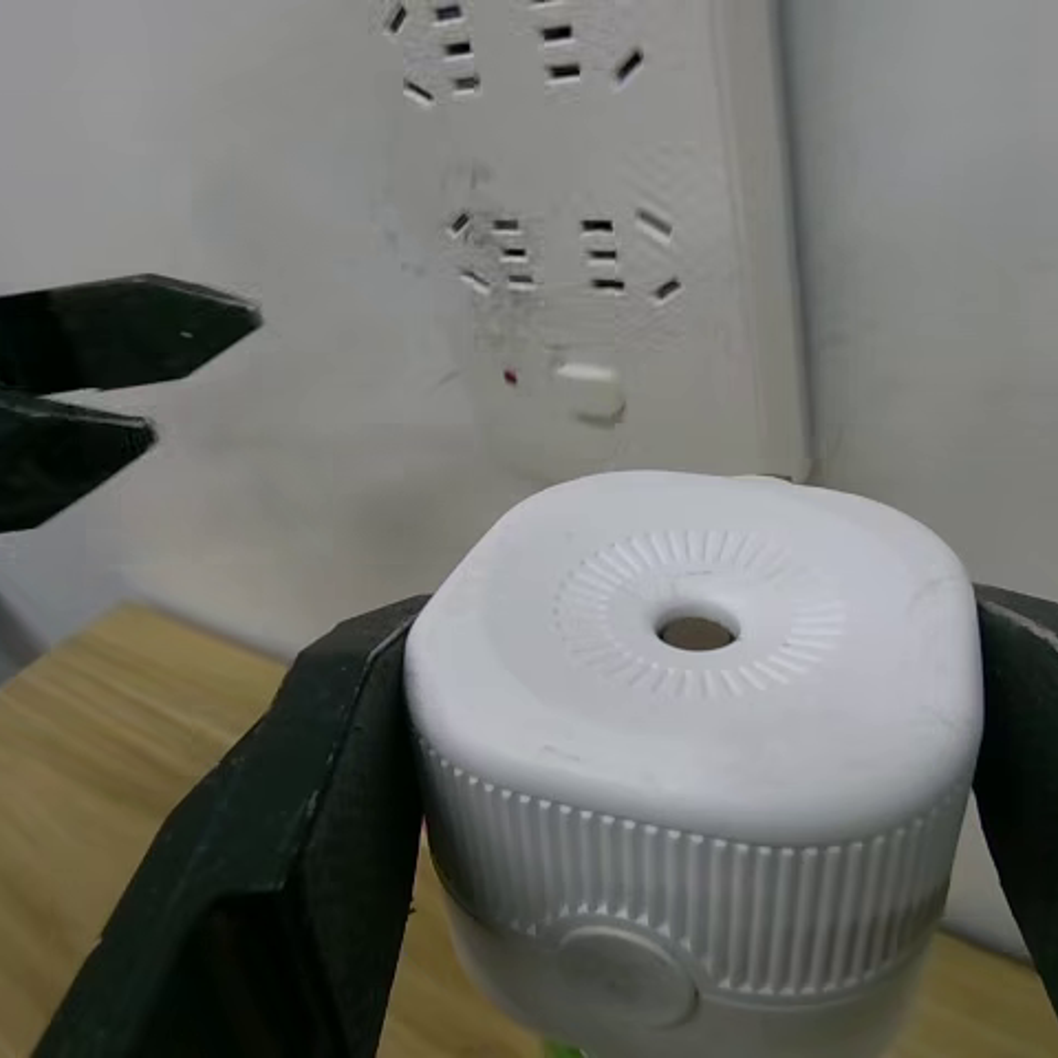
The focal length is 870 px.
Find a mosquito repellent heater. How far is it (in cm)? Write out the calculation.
Position in the image: (695, 693)
Edges: (422, 764), (973, 764)
Apparent size = 973 − 422 = 551 px
Physical size ≈ 4.8 cm
Distance = focal length × physical size ÷ apparent size = 870 × 4.8 ÷ 551 = 7.6 cm
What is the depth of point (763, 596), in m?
0.092
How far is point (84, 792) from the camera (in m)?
0.430
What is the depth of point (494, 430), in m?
0.222
